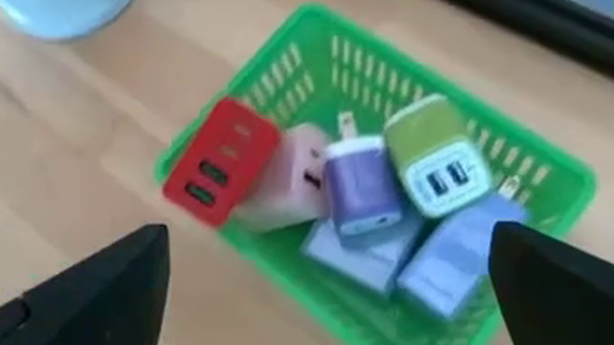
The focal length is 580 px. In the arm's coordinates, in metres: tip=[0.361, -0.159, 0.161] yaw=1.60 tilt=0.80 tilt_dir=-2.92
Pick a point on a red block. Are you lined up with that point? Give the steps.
Red block: at (218, 163)
Going straight down, the gripper lands at: (376, 343)
Gap right in the image ≈ -0.052 m
Gap up in the image ≈ 0.059 m
Image right, in the arm's axes = (cos(yaw), sin(yaw)) = (cos(1.60), sin(1.60)) = (-0.029, 1.000)
Image up, in the arm's axes = (-sin(yaw), cos(yaw)) = (-1.000, -0.029)
Move = gap right × image right + gap up × image up = -0.052 × (-0.029, 1.000) + 0.059 × (-1.000, -0.029) = (-0.057, -0.054) m
New position = tip + move = (0.361, -0.159) + (-0.057, -0.054) = (0.304, -0.213) m
Length of the move = √((-0.057)² + (-0.054)²) = 0.079 m
Lined up (within 0.02 m)? 0.079 ≥ 0.02, so no
